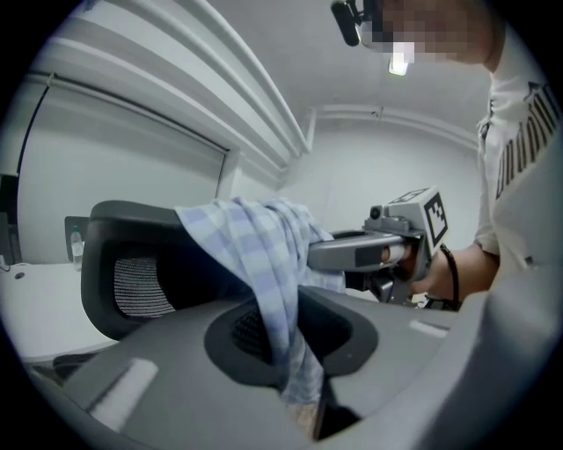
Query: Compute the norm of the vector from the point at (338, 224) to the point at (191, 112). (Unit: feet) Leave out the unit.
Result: 6.8
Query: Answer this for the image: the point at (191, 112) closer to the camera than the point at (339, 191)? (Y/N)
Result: Y
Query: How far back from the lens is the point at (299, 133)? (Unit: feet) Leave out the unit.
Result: 3.9
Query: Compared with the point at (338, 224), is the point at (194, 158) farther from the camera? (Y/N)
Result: N
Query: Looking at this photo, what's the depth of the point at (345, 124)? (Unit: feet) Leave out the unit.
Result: 5.9
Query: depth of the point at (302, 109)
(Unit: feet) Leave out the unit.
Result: 6.4
